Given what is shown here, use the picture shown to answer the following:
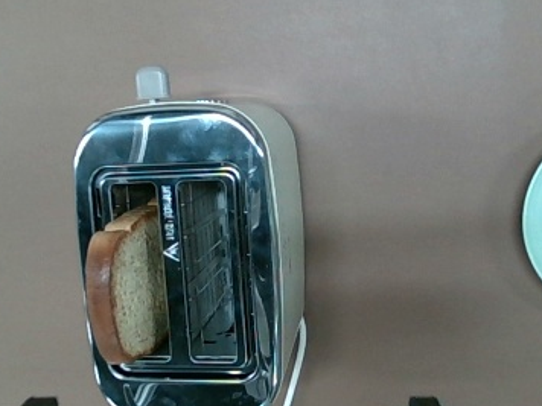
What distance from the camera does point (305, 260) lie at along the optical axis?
2.010 feet

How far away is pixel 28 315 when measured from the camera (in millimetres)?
675

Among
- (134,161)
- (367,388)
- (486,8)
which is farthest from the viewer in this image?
(367,388)

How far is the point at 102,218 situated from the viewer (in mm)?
443

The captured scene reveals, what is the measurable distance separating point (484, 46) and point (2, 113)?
0.50m

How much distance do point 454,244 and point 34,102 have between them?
462 mm

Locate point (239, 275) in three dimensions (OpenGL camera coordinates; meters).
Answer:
(-0.023, -0.053, -0.433)

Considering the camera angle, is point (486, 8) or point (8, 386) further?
point (8, 386)

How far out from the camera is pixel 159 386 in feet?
1.49

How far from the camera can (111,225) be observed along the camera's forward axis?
0.42m

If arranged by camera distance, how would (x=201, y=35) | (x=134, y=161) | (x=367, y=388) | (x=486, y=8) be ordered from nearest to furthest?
(x=134, y=161), (x=486, y=8), (x=201, y=35), (x=367, y=388)

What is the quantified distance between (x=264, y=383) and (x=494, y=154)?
0.31 m

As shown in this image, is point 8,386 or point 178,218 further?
point 8,386

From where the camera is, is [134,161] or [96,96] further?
[96,96]

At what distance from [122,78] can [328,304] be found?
12.51 inches

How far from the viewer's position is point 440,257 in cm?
59.1

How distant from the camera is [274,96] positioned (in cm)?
58.8

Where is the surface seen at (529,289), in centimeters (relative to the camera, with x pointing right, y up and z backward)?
(25.6, -8.6, -58.3)

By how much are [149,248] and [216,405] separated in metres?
0.13

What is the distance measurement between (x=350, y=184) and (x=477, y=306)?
177mm

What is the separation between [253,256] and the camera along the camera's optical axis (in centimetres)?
42.8

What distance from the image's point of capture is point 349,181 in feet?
1.94

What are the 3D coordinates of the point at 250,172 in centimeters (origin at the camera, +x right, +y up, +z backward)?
(-1.5, 2.2, -41.8)
